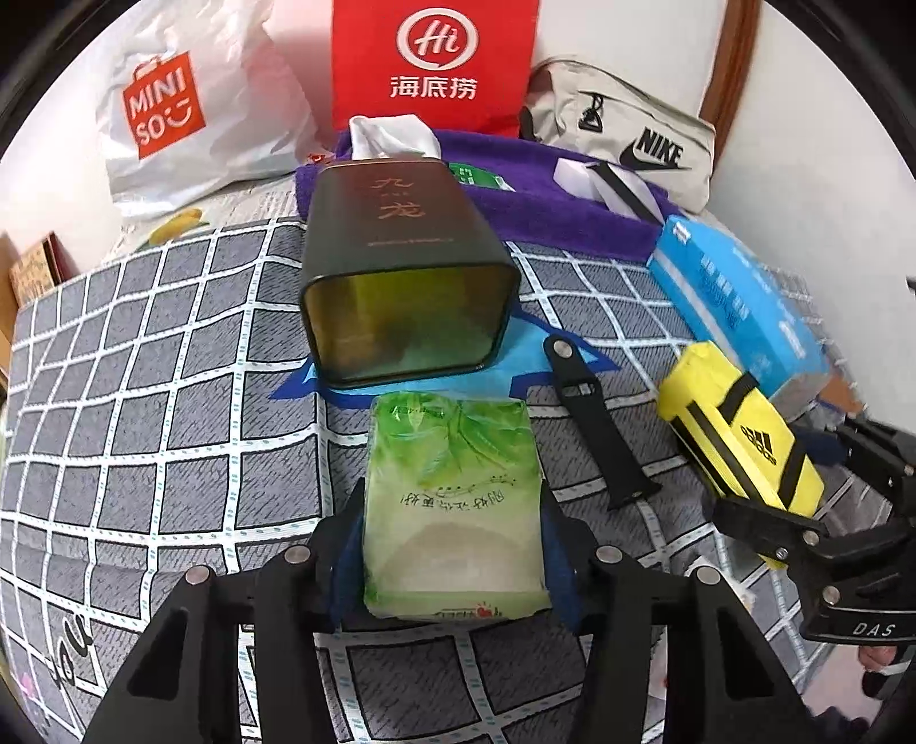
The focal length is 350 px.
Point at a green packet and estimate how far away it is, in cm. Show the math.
Position in the image: (453, 474)
Endpoints: (365, 506), (539, 503)
Span in pixels = sqrt((539 - 365)^2 + (506 - 503)^2) = 174 px
Physical span ≈ 5.2 cm
Distance = focal length * physical span / span in pixels = 350 * 5.2 / 174 = 10.5 cm
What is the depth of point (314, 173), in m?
0.165
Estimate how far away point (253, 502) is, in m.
0.113
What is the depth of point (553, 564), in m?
0.085
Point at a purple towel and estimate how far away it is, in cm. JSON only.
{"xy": [539, 213], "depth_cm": 21.4}
